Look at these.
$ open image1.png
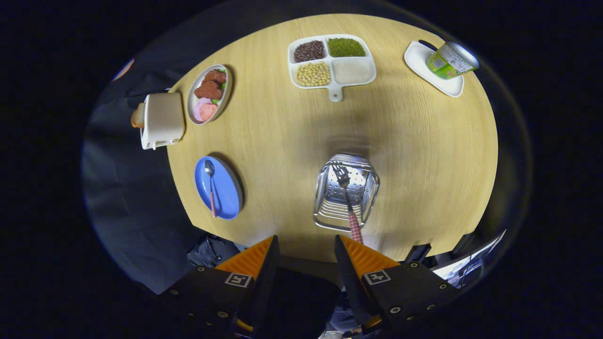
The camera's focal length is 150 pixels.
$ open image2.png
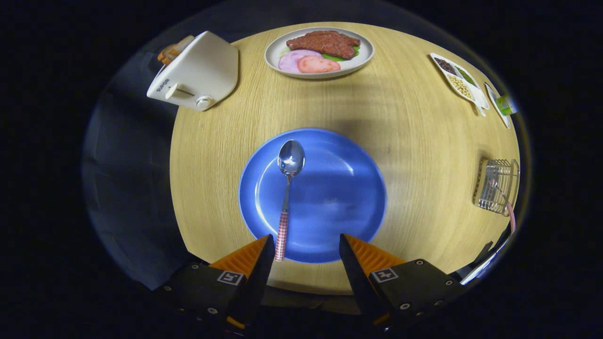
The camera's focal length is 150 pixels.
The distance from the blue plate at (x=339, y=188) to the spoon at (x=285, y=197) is 3 inches.
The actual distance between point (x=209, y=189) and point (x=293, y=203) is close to 7 inches.
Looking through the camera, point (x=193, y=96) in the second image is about 7 inches away.
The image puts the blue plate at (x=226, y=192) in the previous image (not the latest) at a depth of 16 inches.
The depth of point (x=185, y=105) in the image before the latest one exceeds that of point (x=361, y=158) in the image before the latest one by 5 inches.
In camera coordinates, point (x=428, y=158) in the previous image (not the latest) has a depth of 8 inches.
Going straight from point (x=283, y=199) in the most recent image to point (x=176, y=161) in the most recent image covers 13 inches.
